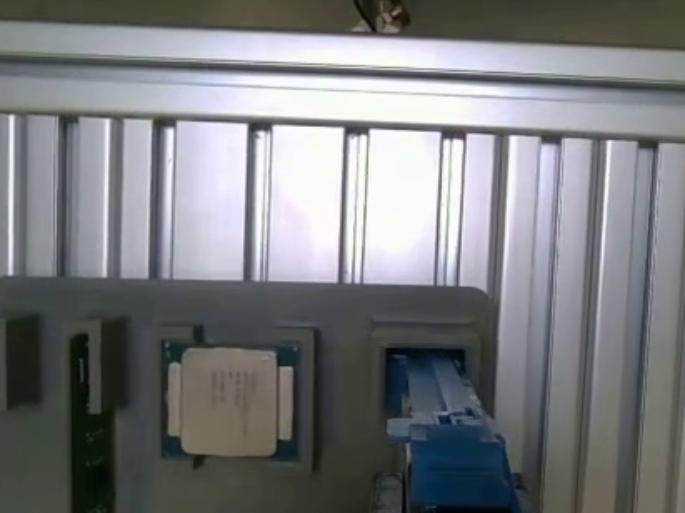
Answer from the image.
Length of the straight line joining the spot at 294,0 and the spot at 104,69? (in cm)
around 90.1 cm

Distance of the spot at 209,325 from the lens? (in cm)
around 26.7 cm

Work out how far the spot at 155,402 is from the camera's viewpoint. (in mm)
around 261 mm

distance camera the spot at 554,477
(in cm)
around 26.3 cm

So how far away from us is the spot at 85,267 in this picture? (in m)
around 0.279 m

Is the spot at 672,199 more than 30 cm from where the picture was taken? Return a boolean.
false

